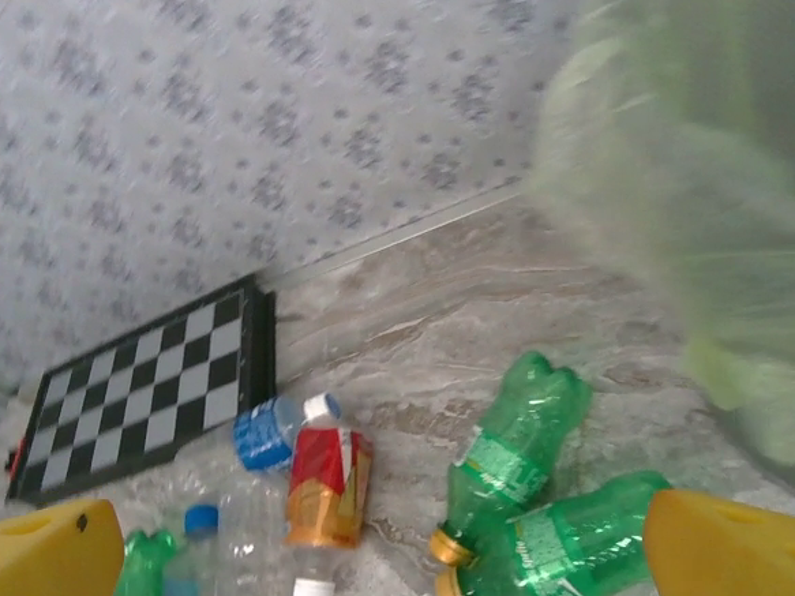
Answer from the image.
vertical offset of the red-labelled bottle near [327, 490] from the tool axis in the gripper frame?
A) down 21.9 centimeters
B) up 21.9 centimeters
A
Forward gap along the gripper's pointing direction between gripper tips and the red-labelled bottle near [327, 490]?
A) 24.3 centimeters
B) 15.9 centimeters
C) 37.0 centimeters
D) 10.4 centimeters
A
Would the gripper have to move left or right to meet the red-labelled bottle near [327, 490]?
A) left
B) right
A
